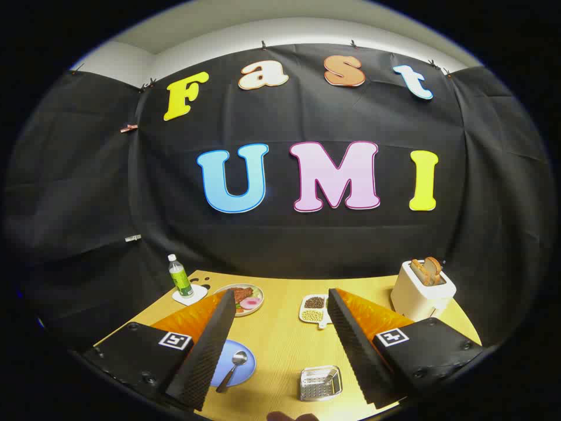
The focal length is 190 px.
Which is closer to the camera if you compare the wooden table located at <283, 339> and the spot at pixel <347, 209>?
wooden table located at <283, 339>
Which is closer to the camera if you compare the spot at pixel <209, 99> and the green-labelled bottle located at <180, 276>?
green-labelled bottle located at <180, 276>
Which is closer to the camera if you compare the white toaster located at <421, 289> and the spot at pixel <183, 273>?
white toaster located at <421, 289>
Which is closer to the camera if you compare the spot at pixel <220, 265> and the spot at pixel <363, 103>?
spot at pixel <363, 103>
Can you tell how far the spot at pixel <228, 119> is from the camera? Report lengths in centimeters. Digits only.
73.3
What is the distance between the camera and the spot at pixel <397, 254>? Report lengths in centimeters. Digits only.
73.2
